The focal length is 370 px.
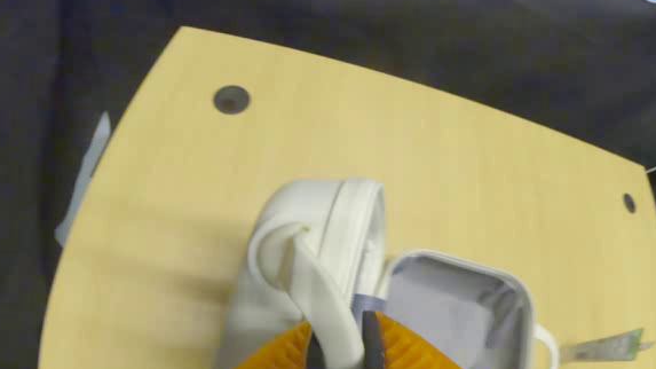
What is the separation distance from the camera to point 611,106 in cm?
85.2

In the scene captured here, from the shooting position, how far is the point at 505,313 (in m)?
0.473

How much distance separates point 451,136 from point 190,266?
0.535 meters

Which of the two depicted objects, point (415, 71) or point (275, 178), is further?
point (415, 71)

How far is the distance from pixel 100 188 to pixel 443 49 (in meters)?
0.819

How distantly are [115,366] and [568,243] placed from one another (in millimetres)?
831

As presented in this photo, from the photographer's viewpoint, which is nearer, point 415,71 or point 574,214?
point 574,214

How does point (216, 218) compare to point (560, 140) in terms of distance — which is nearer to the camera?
point (216, 218)

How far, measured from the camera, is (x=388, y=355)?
0.351ft

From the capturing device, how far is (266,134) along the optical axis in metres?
0.590

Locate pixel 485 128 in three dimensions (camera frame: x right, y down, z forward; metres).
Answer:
(0.336, -0.132, 0.720)

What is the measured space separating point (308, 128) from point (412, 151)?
193 millimetres

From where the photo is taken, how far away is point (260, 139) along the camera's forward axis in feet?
1.914

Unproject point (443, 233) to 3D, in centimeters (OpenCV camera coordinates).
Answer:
(18.9, 9.3, 57.8)

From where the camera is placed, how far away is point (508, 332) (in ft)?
1.494

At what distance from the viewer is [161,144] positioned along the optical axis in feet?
1.759

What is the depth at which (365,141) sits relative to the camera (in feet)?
2.062

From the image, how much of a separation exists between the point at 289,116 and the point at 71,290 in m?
0.473

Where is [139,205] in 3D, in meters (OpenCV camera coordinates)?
(-0.275, 0.038, 0.483)

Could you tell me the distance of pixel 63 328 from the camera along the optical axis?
1.213 ft

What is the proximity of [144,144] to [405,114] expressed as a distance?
18.76 inches
